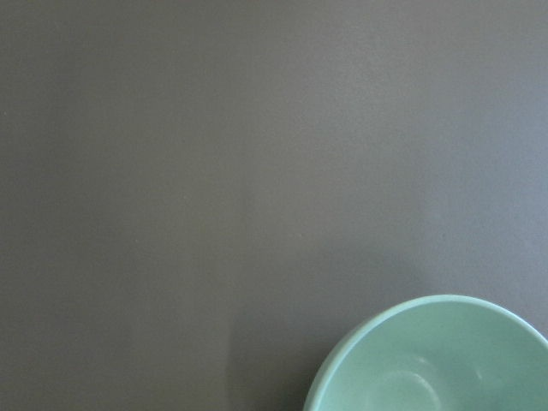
Distance, the spot at x=68, y=81 to the spot at x=92, y=182?
Options: 0.059 m | 0.119 m
0.059 m
I'd like the distance from the camera to the spot at x=68, y=81.
Options: 0.133 m | 0.049 m | 0.219 m | 0.080 m
0.219 m
In the actual world, the spot at x=128, y=248 is how far from the spot at x=431, y=378?
Options: 0.787 m | 1.675 m | 0.174 m | 0.370 m
0.174 m
